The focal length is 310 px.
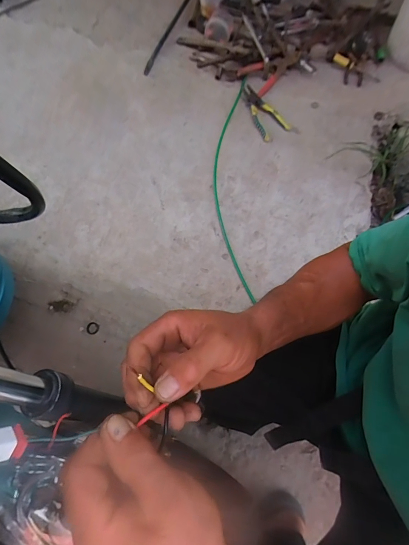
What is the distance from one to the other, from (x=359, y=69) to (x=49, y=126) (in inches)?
39.57

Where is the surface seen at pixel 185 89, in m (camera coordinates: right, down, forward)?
(-0.065, -0.609, 1.031)

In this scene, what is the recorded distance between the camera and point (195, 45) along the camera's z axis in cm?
110.1

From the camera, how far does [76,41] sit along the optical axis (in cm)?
110.3

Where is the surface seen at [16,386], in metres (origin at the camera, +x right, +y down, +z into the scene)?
(-0.182, 0.111, 0.300)

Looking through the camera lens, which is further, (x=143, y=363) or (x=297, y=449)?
(x=297, y=449)

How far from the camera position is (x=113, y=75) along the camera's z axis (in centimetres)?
107.5

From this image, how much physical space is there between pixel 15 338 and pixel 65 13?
3.958 feet

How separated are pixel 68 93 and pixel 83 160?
262 mm

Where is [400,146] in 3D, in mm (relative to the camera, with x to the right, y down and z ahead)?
(603, -387, 952)

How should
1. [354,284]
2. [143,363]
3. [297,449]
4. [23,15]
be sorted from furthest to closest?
[23,15] → [297,449] → [354,284] → [143,363]

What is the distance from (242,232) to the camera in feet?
2.885

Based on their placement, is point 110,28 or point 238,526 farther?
point 110,28

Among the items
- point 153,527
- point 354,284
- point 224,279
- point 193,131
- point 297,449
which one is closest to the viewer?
point 153,527

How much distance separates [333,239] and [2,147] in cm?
110.0

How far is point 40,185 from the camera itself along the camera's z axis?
37.31 inches

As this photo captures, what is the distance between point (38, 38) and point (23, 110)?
0.997 feet

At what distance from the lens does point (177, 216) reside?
895 millimetres

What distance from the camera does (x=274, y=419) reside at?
0.449 m

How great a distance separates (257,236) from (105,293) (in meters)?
0.457

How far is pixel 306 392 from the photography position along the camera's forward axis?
475mm

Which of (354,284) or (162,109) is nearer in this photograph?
(354,284)

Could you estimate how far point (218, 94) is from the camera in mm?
1028
